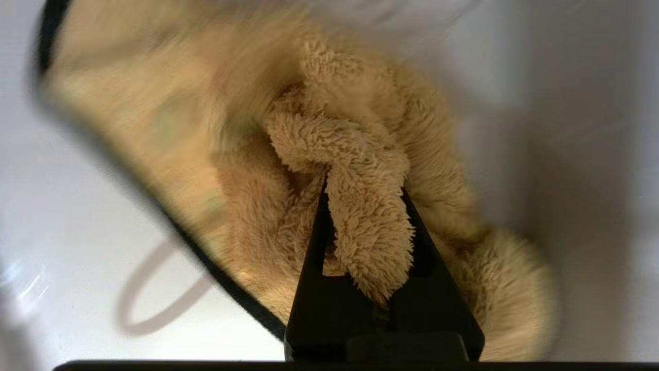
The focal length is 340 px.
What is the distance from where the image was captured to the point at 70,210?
13.7cm

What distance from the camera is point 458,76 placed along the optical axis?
11.6 centimetres

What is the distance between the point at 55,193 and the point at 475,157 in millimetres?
163

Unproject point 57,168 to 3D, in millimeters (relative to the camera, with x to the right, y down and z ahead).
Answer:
(-106, -8, 131)

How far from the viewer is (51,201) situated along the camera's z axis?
13.6 centimetres

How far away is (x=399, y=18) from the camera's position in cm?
11.2

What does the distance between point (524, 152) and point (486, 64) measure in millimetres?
35

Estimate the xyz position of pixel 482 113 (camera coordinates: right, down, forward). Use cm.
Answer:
(5.4, -2.7, 11.9)

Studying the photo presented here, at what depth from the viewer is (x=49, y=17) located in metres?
0.11

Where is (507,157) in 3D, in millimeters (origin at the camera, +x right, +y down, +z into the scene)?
(65, -11, 122)

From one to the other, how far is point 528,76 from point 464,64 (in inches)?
0.87

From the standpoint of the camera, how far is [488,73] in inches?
4.55

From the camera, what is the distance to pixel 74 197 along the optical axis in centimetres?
13.5

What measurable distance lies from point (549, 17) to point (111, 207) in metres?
0.18

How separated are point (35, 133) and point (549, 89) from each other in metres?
0.19

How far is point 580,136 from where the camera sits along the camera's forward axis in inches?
4.63

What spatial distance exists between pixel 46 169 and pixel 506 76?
175 mm

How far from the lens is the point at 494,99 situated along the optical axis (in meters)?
0.12
